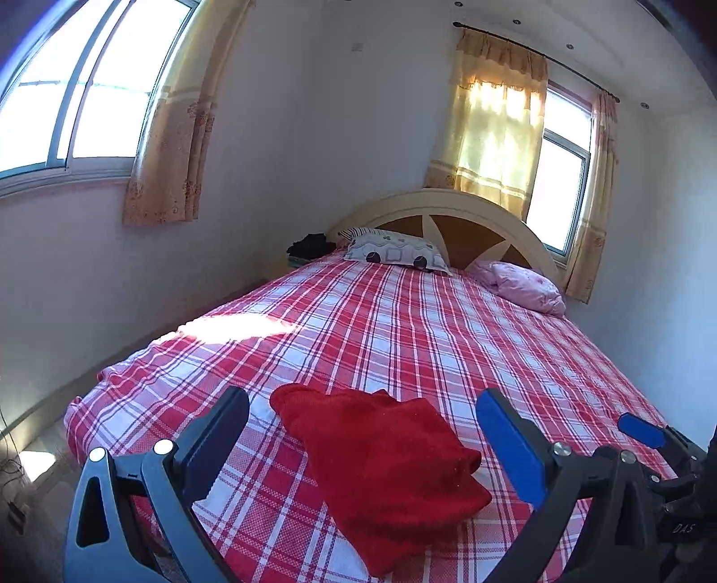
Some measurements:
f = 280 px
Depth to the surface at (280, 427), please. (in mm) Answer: 348 mm
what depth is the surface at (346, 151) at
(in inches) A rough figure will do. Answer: 71 in
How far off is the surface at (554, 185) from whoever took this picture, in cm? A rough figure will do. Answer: 160 cm
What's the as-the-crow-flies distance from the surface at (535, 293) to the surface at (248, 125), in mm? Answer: 2032 mm
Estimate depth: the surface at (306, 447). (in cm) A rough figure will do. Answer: 28 cm
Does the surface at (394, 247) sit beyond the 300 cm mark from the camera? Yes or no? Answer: No
